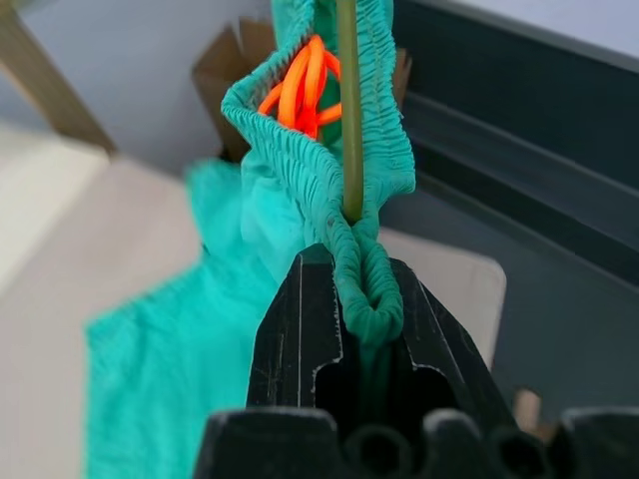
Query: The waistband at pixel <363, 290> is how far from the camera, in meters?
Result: 0.072 meters
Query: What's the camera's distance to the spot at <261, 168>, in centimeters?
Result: 13.8 centimeters
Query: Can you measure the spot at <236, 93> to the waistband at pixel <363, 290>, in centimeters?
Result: 9.3 centimeters
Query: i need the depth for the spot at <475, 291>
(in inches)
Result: 12.3 inches
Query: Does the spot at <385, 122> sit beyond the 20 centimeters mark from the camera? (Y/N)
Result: N
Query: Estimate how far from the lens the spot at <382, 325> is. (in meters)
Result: 0.063 meters
